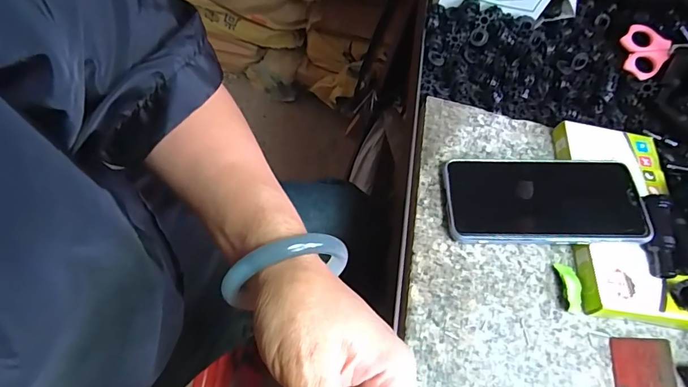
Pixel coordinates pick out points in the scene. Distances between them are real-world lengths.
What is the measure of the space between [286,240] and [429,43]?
1.062 feet

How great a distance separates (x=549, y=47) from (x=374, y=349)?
411mm

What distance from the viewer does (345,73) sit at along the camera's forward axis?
127.6 centimetres

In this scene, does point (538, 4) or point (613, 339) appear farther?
point (538, 4)

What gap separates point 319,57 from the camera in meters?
1.30

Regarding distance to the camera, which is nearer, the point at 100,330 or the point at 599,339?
the point at 100,330

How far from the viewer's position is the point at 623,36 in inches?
18.60

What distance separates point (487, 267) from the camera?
13.16 inches

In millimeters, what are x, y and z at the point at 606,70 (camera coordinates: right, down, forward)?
(290, -136, 466)

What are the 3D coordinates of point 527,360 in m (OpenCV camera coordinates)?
(0.132, 0.120, 0.305)

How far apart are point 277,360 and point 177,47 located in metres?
0.20

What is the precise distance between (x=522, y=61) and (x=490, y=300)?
262 mm

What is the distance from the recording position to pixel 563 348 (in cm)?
31.4

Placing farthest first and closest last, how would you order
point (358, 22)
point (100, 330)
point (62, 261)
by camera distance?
point (358, 22), point (100, 330), point (62, 261)

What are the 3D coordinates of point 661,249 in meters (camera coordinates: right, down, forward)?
(0.249, 0.044, 0.331)

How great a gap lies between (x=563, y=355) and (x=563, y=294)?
0.05 metres

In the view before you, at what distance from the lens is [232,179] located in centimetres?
24.4

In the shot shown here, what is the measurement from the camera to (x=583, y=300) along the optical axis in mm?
334

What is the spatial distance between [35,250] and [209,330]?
0.993ft

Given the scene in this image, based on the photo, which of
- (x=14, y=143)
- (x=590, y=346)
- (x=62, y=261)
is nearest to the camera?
(x=14, y=143)

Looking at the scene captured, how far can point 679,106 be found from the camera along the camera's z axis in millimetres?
450

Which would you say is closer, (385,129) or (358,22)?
(385,129)

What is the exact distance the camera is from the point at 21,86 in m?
0.19
